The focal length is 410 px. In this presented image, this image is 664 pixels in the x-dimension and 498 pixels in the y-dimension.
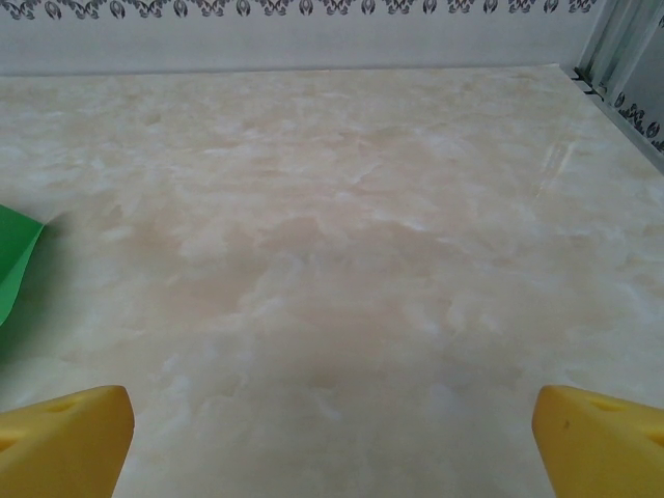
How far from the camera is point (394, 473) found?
15.4cm

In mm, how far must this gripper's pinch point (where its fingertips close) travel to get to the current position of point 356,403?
85

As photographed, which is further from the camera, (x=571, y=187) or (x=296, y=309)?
(x=571, y=187)

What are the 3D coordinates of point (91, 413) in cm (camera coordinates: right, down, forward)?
(-4.7, 3.1, 7.9)

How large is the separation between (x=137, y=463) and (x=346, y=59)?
0.392 metres

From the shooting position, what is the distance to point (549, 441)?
0.089 m

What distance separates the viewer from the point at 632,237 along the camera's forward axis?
0.786 ft

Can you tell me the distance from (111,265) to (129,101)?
192 millimetres

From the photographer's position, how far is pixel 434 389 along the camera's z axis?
0.177 metres

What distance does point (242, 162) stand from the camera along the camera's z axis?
0.289 m

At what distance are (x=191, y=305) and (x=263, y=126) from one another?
0.563ft

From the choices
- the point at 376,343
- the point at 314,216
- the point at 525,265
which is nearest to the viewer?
the point at 376,343

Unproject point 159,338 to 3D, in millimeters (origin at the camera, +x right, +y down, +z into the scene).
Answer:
(-82, 41, 193)

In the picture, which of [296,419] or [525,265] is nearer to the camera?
[296,419]

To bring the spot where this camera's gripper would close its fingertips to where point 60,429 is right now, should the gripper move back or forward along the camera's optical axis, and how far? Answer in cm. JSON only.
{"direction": "back", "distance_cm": 2.2}

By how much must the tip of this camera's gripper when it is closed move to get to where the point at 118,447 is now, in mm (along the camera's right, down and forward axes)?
(-47, 7, -5)

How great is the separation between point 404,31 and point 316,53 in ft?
0.295

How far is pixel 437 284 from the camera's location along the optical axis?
216 mm

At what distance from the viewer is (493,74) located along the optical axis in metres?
0.384

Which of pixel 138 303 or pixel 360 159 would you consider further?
pixel 360 159

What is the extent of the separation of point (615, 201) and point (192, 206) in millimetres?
271

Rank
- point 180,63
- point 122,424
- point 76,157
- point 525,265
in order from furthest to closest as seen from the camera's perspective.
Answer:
point 180,63
point 76,157
point 525,265
point 122,424

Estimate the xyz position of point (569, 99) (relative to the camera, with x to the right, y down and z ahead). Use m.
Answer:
(0.207, -0.135, 0.354)

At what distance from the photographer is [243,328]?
19.8 centimetres

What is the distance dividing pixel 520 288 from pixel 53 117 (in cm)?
37.0

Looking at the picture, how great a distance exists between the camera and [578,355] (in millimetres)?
188

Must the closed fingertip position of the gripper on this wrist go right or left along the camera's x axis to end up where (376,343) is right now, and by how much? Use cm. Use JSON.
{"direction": "right", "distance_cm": 2.0}
